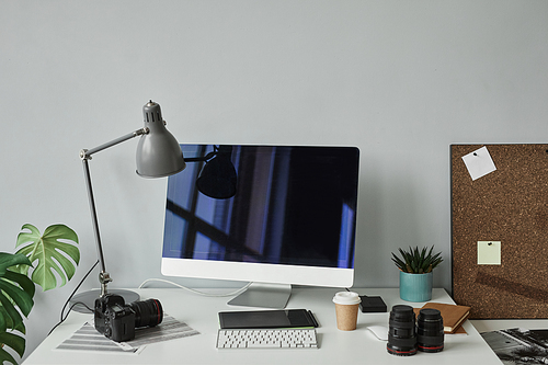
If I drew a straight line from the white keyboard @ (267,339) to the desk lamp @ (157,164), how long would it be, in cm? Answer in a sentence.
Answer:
Taking depth into account, the white keyboard @ (267,339) and the desk lamp @ (157,164) are 59.9 cm apart.
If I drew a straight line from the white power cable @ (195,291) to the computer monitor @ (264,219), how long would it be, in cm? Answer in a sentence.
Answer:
Taking depth into account, the white power cable @ (195,291) and the computer monitor @ (264,219) are 39.5 cm apart.
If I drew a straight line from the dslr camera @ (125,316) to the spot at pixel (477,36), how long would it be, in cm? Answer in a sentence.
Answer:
Taking depth into account, the dslr camera @ (125,316) and the spot at pixel (477,36) are 150.4 cm apart.
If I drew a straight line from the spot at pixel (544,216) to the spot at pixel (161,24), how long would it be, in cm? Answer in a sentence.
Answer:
Taking depth into account, the spot at pixel (544,216) and the spot at pixel (161,24) are 148.7 cm apart.
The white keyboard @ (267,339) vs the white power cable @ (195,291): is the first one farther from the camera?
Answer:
no
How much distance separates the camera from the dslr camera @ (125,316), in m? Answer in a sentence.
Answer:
In this image, the depth of the dslr camera @ (125,316) is roughly 1.993 m.
